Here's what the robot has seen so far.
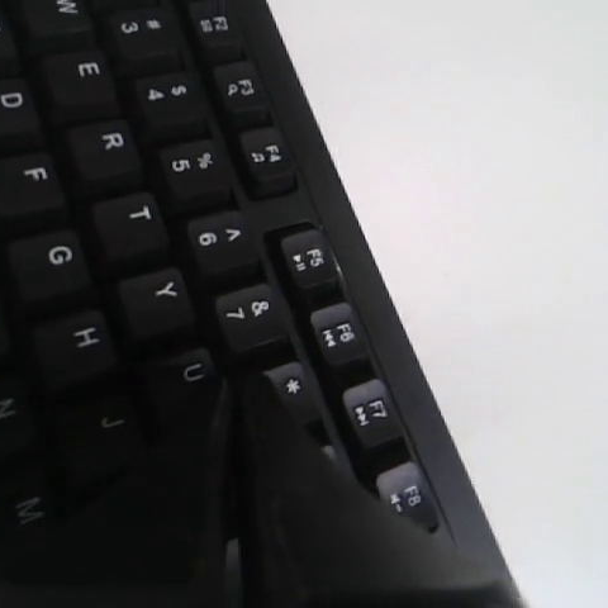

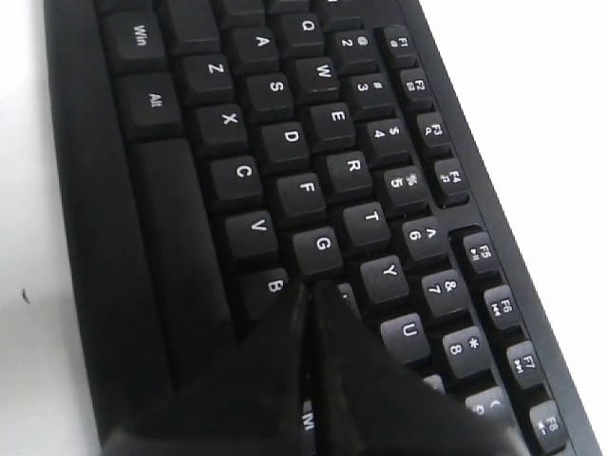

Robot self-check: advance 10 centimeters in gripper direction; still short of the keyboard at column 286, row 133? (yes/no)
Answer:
No
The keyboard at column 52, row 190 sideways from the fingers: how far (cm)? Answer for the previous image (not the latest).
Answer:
Left 3.9 centimeters
